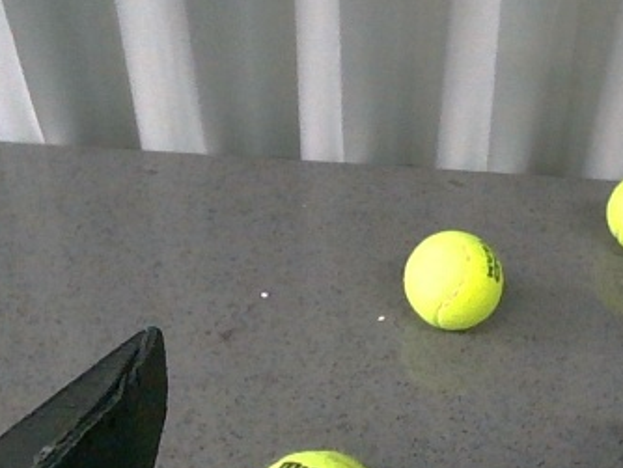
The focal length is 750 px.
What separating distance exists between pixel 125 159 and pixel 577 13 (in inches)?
17.03

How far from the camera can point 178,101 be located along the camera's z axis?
69.7 centimetres

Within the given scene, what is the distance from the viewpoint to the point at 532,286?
554mm

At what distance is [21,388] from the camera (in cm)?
47.2

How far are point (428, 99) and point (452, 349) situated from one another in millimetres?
272

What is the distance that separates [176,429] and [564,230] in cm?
36.2

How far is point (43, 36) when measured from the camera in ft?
2.250

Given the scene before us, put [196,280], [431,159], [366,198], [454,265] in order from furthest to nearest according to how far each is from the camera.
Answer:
[431,159] → [366,198] → [196,280] → [454,265]

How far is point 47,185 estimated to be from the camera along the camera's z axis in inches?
26.70

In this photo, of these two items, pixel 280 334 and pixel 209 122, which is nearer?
pixel 280 334

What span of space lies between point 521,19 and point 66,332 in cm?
42.4

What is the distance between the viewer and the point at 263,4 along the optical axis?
653mm

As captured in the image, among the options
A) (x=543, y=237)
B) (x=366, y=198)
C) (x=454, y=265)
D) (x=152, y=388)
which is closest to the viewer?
(x=152, y=388)

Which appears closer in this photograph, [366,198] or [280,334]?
[280,334]

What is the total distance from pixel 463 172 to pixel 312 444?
0.355m

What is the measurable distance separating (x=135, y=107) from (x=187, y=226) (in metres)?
0.167

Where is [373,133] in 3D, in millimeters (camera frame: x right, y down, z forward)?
(59, -95, 697)

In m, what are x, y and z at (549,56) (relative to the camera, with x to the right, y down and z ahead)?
(0.208, -0.155, 0.629)

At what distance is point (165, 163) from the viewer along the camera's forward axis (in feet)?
2.350

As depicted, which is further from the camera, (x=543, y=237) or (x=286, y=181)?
(x=286, y=181)

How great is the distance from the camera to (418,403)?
45.6 cm

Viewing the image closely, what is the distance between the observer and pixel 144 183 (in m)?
0.682

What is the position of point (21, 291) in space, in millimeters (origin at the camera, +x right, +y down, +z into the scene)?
(-204, 40, 554)
